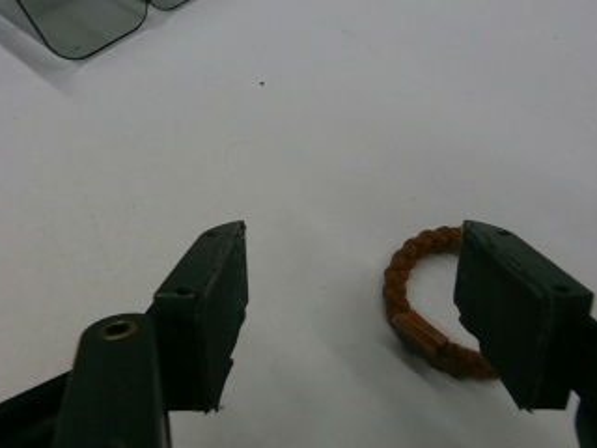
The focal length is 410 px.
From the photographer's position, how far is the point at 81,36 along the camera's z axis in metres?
0.213

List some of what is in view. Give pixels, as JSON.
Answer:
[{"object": "small bracelet", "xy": [428, 305]}]

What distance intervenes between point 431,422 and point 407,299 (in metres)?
0.037

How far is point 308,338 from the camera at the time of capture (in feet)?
0.424

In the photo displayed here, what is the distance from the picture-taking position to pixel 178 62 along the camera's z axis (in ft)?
0.708

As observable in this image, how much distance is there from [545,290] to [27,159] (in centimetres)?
20.4

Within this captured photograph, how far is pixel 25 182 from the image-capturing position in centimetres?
17.6

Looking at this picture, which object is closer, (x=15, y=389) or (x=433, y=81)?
(x=15, y=389)

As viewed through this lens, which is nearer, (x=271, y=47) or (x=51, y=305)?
(x=51, y=305)

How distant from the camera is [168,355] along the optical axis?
69 millimetres

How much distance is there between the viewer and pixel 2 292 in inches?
5.81

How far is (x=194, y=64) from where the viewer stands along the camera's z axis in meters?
0.214

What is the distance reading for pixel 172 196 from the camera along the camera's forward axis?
166 millimetres

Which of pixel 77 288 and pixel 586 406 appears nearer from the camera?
pixel 586 406

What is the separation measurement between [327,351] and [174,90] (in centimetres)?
14.8

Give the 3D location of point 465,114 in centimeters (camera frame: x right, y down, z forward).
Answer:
(7.6, -4.9, 17.9)

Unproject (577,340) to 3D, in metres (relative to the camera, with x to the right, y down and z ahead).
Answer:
(0.047, 0.020, 0.066)

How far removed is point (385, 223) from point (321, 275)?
3.2 centimetres
